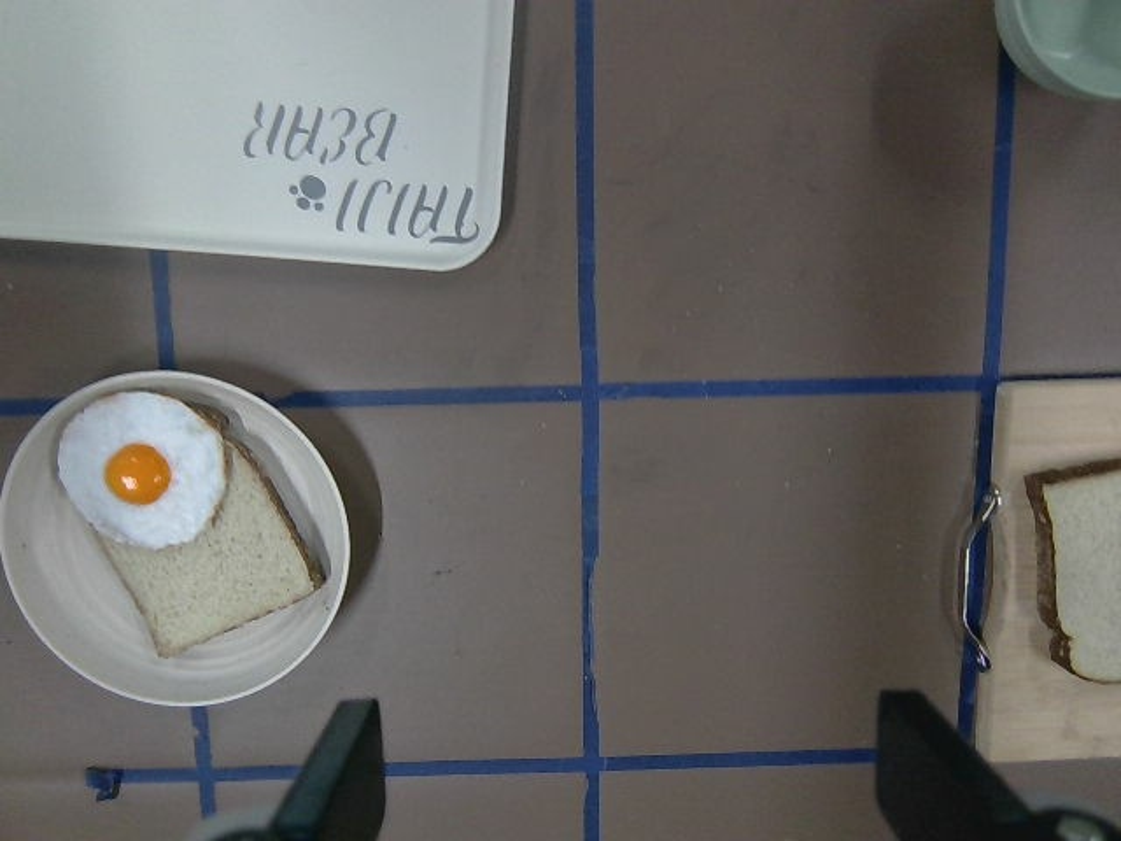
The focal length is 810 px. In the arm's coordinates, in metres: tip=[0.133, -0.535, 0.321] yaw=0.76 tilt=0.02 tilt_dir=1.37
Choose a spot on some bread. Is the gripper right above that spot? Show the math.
Bread: at (1076, 500)
Spot straight below the gripper: (576, 463)
Error right in the image ~ 0.288 m
Error up in the image ~ -0.025 m
Image right, in the arm's axes = (cos(yaw), sin(yaw)) = (cos(0.76), sin(0.76)) = (0.725, 0.689)
Image up, in the arm's axes = (-sin(yaw), cos(yaw)) = (-0.689, 0.725)
Move = error right * image right + error up * image up = 0.288 * (0.725, 0.689) + (-0.025) * (-0.689, 0.725) = (0.226, 0.180) m
Goal = tip + move = (0.133, -0.535) + (0.226, 0.180) = (0.359, -0.355) m
Length of the move = sqrt(0.226**2 + 0.180**2) = 0.289 m
Lined up (within 0.02 m)? 0.289 >= 0.02, so no
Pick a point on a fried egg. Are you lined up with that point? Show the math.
Fried egg: at (142, 463)
Spot straight below the gripper: (576, 463)
Error right in the image ~ -0.241 m
Error up in the image ~ 0.011 m
Image right, in the arm's axes = (cos(yaw), sin(yaw)) = (cos(0.76), sin(0.76)) = (0.725, 0.689)
Image up, in the arm's axes = (-sin(yaw), cos(yaw)) = (-0.689, 0.725)
Move = error right * image right + error up * image up = -0.241 * (0.725, 0.689) + 0.011 * (-0.689, 0.725) = (-0.182, -0.158) m
Goal = tip + move = (0.133, -0.535) + (-0.182, -0.158) = (-0.049, -0.693) m
Length of the move = sqrt((-0.182)**2 + (-0.158)**2) = 0.241 m
Lined up (within 0.02 m)? 0.241 >= 0.02, so no
